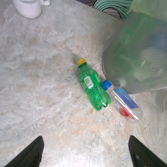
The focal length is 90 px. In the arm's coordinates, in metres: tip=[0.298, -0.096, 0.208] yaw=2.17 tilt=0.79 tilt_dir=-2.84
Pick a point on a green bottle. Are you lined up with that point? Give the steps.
Green bottle: at (91, 85)
Spot straight below the gripper: (66, 123)
Offset right in the picture ≈ 0.062 m
Offset up in the picture ≈ 0.099 m
Picture right, in the arm's axes = (cos(yaw), sin(yaw)) = (cos(2.17), sin(2.17)) = (-0.564, 0.826)
Picture up, in the arm's axes = (-sin(yaw), cos(yaw)) = (-0.826, -0.564)
Move = offset right · picture right + offset up · picture up = 0.062 · (-0.564, 0.826) + 0.099 · (-0.826, -0.564) = (-0.117, -0.005) m
Target = tip + move = (0.298, -0.096) + (-0.117, -0.005) = (0.181, -0.101) m
Length of the move = √((-0.117)² + (-0.005)²) = 0.117 m
Lined up (within 0.02 m)? 0.117 ≥ 0.02, so no
